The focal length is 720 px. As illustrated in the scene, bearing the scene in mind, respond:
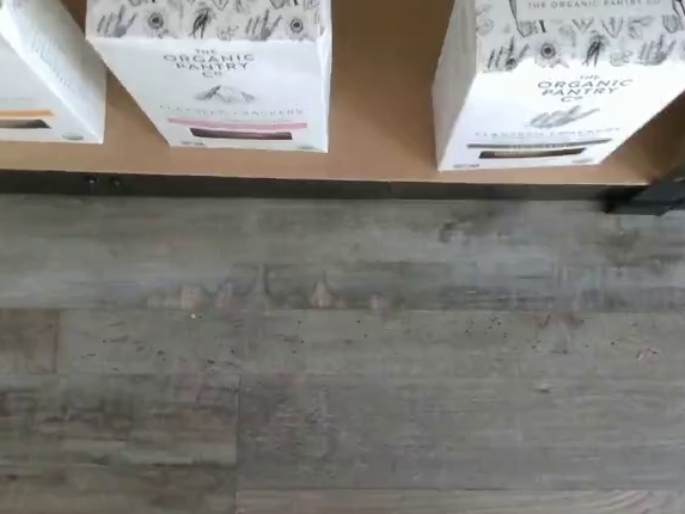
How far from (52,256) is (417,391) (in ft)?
1.061

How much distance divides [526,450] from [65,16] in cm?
46.1

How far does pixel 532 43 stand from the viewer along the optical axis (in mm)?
363

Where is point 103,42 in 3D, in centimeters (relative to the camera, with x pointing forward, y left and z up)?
(37.4, 12.2, 10.9)

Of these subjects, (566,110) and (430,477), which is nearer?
(566,110)

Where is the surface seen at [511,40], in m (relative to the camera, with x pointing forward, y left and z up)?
(0.364, -0.084, 0.108)

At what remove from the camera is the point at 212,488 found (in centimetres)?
56.9

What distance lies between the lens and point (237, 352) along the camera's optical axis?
1.932ft

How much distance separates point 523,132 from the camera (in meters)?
0.455

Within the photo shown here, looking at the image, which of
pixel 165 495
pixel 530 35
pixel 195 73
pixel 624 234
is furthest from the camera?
pixel 624 234

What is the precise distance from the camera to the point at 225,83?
0.419 metres

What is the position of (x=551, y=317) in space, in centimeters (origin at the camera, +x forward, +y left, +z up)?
(59.5, -17.3, -5.0)

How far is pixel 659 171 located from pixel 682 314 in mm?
133

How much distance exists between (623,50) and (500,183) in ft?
0.625

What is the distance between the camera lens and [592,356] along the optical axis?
0.589 m

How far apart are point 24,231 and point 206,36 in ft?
1.056

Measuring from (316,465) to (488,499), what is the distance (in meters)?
0.139

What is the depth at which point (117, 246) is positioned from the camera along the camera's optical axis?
60.6cm

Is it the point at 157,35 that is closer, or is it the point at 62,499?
the point at 157,35

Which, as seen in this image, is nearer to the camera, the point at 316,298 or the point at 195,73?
the point at 195,73

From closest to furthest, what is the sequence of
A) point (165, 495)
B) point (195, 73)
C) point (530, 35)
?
point (530, 35), point (195, 73), point (165, 495)

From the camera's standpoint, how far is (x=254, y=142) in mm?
526

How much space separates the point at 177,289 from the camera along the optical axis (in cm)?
59.9
